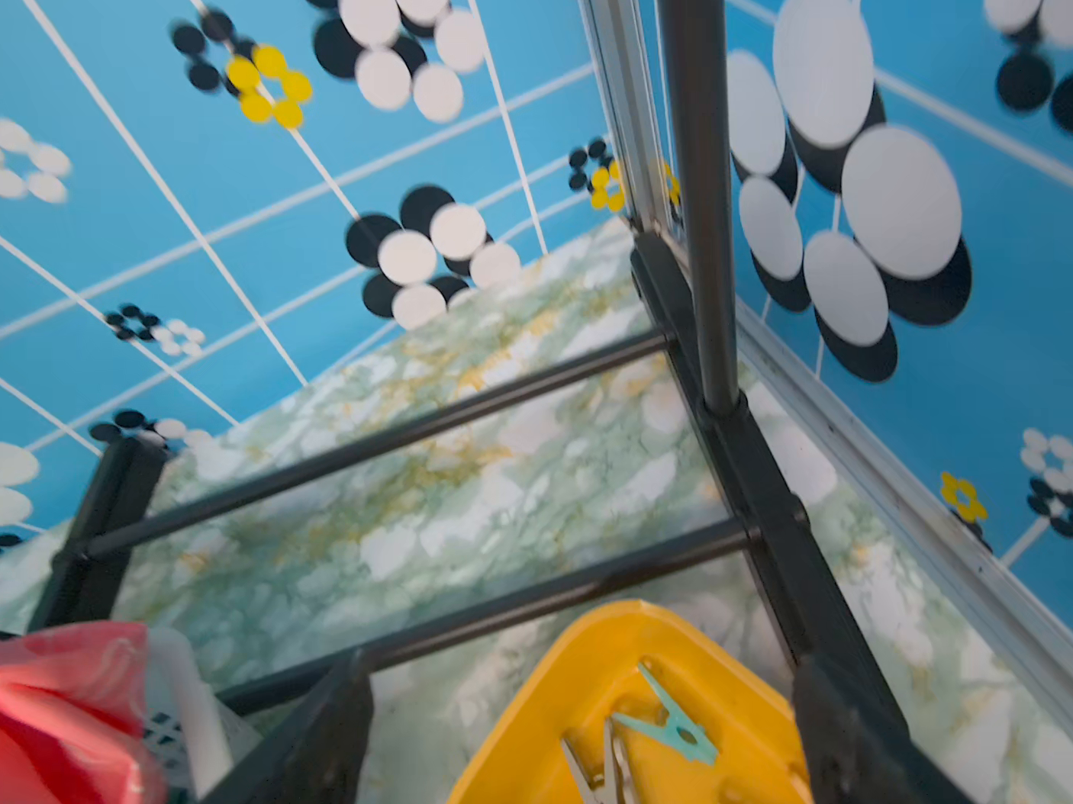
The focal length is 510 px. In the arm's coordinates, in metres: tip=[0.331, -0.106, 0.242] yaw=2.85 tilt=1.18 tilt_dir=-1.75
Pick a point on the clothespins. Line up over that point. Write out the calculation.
Clothespins: pixel (607, 792)
Where the gripper would land: (692, 796)
Error right in the picture ~ -0.042 m
Error up in the picture ~ 0.001 m
Picture right, in the arm's axes = (cos(yaw), sin(yaw)) = (cos(2.85), sin(2.85)) = (-0.958, 0.287)
Picture up, in the arm's axes = (-sin(yaw), cos(yaw)) = (-0.287, -0.958)
Move = error right * picture right + error up * picture up = -0.042 * (-0.958, 0.287) + 0.001 * (-0.287, -0.958) = (0.040, -0.013) m
Goal = tip + move = (0.331, -0.106) + (0.040, -0.013) = (0.371, -0.119) m
Distance to move = sqrt(0.040**2 + (-0.013)**2) = 0.042 m
Lined up before the move (within 0.02 m)? 0.042 >= 0.02, so no
